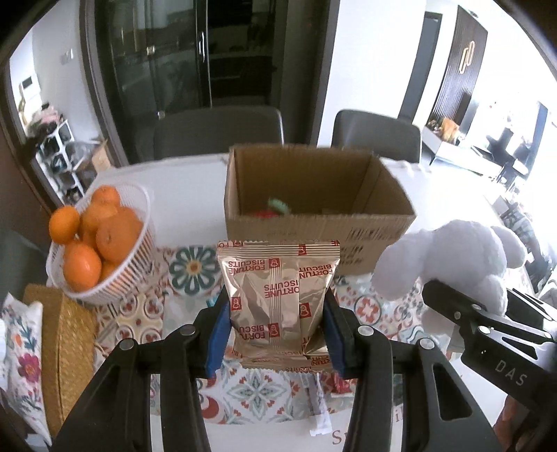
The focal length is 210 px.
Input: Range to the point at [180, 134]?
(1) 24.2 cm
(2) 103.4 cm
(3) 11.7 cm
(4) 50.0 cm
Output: 4
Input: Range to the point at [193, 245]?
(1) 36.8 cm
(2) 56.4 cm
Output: 1
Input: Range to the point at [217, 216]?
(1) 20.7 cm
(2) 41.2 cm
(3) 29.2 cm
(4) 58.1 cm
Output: 2
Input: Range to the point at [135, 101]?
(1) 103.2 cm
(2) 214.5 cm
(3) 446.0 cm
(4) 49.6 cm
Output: 1
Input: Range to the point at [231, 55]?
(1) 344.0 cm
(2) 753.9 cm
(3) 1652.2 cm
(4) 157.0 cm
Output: 4
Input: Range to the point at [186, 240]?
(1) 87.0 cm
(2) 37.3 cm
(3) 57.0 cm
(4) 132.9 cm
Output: 2
